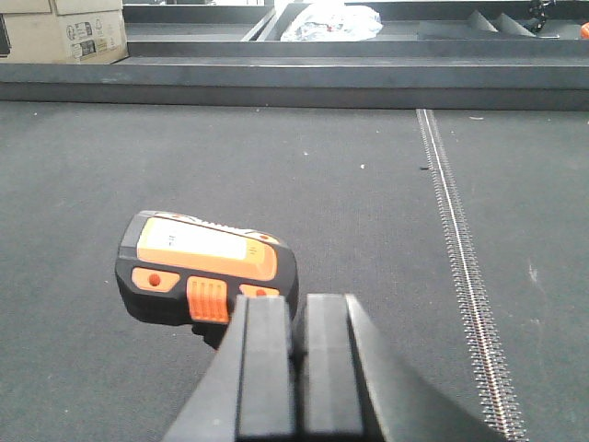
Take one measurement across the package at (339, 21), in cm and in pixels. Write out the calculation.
Actual span: about 28.6 cm
Opposite edges: (294, 21), (379, 21)
Apparent span = 379 - 294 = 85 px
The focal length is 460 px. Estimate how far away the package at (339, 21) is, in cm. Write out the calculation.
Depth = focal length * actual span / apparent span = 460 * 28.6 / 85 = 154.8 cm
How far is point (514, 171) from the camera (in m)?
0.647
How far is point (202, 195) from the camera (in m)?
0.625
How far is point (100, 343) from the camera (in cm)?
42.8
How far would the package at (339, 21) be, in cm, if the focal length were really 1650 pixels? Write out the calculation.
Depth = focal length * actual span / apparent span = 1650 * 28.6 / 85 = 555.2 cm
